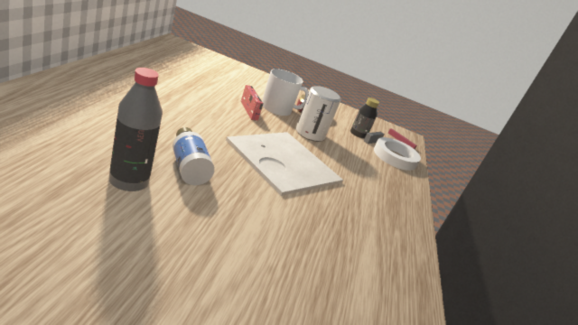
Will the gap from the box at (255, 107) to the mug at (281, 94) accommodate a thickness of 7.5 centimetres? Nope.
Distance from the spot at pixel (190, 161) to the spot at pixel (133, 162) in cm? 8.9 centimetres.
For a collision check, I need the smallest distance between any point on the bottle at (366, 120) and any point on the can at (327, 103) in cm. 10.5 centimetres.
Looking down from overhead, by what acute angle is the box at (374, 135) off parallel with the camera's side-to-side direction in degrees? 40 degrees.
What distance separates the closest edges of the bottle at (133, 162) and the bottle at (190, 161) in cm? 4.4 centimetres.
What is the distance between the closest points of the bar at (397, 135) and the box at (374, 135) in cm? 8.0 centimetres.
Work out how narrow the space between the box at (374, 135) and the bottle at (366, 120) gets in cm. 1.0 centimetres.
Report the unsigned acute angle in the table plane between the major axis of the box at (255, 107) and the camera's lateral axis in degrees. 69 degrees.
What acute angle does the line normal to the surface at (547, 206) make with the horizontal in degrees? 0 degrees.
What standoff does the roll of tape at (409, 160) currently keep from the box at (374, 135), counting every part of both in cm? 1.2 centimetres.
